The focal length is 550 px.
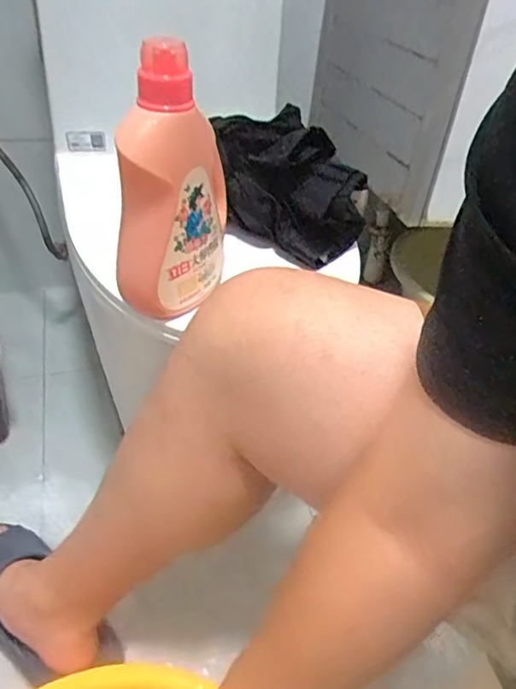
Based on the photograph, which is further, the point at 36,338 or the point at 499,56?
the point at 36,338

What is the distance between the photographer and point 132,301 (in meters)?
0.525

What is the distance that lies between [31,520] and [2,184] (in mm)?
628

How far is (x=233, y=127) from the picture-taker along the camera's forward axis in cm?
67.9

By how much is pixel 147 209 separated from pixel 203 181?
2.38 inches

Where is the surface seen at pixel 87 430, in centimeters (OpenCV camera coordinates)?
(-29.4, 14.8, 94.4)

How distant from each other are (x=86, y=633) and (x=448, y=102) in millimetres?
818

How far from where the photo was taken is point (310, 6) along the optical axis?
3.209 feet

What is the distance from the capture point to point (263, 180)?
0.616 m

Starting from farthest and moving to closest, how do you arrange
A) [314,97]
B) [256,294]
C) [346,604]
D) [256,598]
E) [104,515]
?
[314,97] → [256,598] → [104,515] → [256,294] → [346,604]

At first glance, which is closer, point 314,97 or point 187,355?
point 187,355

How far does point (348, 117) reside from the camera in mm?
1005

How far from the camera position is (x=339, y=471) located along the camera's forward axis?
15.13 inches

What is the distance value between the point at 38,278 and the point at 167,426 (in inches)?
34.34

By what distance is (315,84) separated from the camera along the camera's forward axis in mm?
1142

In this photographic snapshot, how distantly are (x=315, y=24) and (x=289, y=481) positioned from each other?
3.096ft

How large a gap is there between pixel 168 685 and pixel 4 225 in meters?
0.910

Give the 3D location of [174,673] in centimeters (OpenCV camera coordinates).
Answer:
(-8.4, 33.1, 55.2)

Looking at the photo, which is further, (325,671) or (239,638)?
(239,638)

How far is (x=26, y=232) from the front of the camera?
1136mm

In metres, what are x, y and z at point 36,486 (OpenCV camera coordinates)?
(-0.337, 0.216, 0.833)

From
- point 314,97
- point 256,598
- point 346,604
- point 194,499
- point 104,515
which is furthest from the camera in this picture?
point 314,97

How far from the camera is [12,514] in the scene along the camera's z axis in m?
0.802
